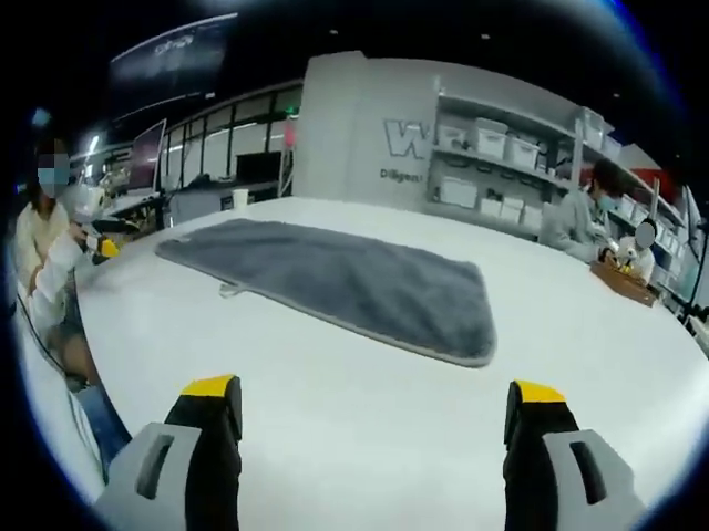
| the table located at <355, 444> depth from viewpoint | 141mm. |
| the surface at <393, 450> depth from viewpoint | 138mm. |
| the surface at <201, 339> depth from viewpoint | 210mm. |
